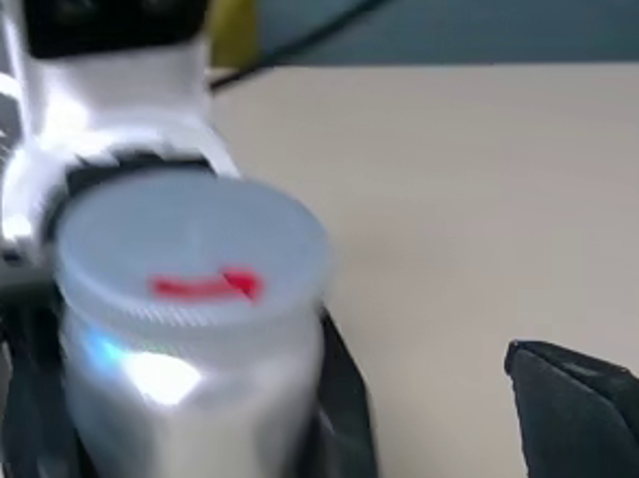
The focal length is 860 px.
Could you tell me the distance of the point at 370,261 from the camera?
516mm

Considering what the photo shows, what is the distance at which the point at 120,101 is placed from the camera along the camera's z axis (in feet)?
0.772

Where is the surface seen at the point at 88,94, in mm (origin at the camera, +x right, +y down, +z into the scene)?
(-62, -39, 230)

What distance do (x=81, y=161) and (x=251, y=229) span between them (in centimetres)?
7.7

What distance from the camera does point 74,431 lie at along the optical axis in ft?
0.548

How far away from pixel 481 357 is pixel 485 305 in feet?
0.157

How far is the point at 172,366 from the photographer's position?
149 mm

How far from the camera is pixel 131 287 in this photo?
5.85 inches

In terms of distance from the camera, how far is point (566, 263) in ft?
1.722

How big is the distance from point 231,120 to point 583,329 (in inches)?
13.32

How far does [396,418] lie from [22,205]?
0.230 m

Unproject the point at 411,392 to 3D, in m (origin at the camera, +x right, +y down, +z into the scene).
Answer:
(0.044, 0.074, 0.415)

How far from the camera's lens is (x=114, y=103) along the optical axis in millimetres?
234

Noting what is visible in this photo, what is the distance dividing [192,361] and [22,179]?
0.106 meters

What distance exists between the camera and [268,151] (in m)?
0.649

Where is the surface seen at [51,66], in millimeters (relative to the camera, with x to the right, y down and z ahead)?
(-68, -44, 217)

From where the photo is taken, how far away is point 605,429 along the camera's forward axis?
0.338 feet
